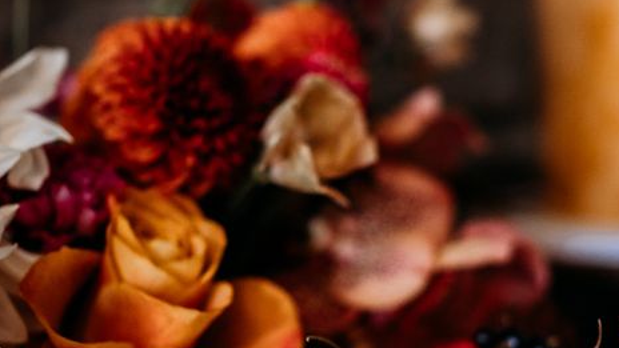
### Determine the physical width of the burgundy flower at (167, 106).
6.2 centimeters

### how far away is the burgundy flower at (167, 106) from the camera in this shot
51.8 centimeters

